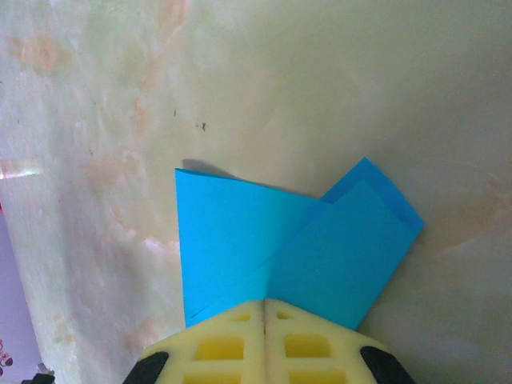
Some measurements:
* **the paper seen at [324, 255] z-depth (cm):** 7.6
* **lateral correction for the paper seen at [324, 255]:** right
* **Image-frame vertical shift to point the gripper at the paper seen at [324, 255]:** up
